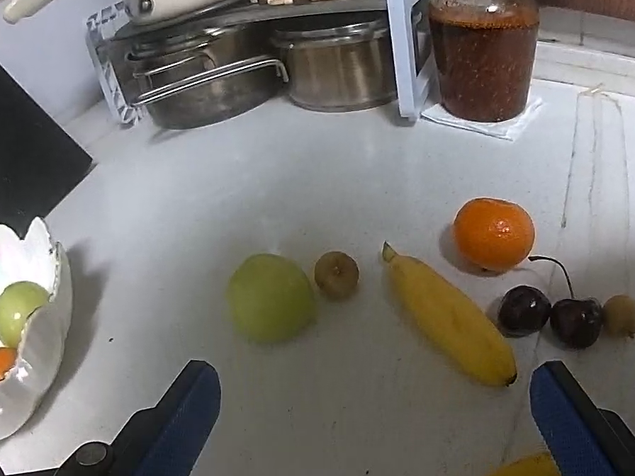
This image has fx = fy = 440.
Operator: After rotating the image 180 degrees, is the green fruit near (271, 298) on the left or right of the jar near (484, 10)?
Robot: Right.
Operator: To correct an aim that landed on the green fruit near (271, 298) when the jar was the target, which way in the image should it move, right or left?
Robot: Right.
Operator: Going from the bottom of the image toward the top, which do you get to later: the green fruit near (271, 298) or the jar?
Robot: The jar.
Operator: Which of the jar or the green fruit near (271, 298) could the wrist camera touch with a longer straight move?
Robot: The jar.
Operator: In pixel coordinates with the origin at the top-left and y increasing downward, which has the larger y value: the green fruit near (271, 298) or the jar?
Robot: The green fruit.
